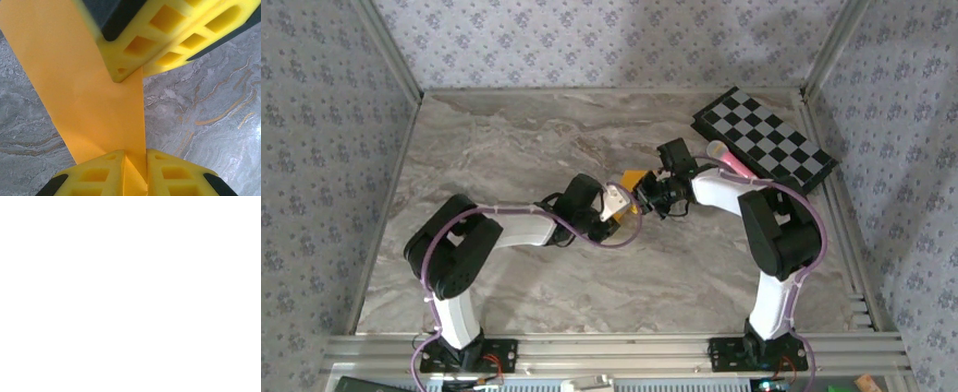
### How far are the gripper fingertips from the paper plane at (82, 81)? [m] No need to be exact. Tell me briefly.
About 0.06 metres from the paper plane at (82, 81).

